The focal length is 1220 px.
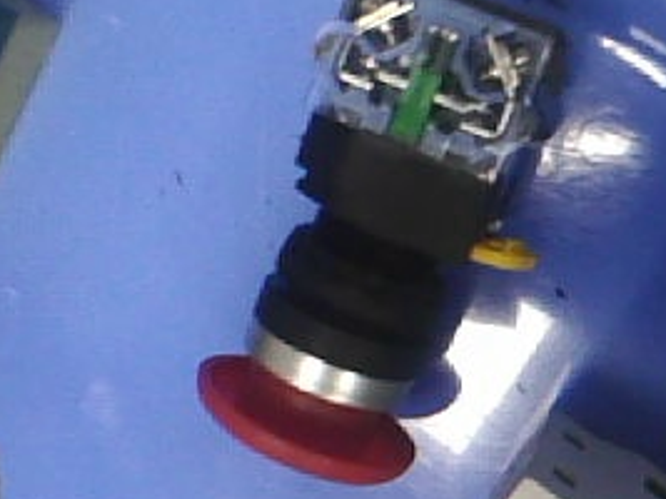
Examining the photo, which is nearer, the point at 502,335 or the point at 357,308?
the point at 357,308

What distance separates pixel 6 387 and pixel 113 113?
0.204 feet

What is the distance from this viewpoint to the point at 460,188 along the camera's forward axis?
0.185 metres

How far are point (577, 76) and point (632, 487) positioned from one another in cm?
6.9

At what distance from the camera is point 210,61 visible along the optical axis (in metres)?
0.232

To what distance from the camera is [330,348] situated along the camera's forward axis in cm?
19.1

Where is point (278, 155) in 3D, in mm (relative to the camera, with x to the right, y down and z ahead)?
(-10, -18, 230)

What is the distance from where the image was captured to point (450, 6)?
0.185 meters

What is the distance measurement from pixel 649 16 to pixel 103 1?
0.343 ft

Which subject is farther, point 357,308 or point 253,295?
point 253,295

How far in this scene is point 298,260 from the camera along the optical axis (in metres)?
0.196

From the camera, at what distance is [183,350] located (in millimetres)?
242

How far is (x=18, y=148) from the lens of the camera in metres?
0.247

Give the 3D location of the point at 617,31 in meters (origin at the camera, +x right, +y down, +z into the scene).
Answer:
(0.048, -0.037, 0.204)

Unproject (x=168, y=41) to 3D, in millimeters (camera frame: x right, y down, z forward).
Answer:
(-32, -40, 234)

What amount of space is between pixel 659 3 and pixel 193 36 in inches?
3.48

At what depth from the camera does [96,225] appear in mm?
244

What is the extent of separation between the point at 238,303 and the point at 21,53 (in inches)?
2.45

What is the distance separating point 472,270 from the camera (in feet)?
0.714

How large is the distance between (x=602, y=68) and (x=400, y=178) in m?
0.046

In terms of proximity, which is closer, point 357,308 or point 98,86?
point 357,308
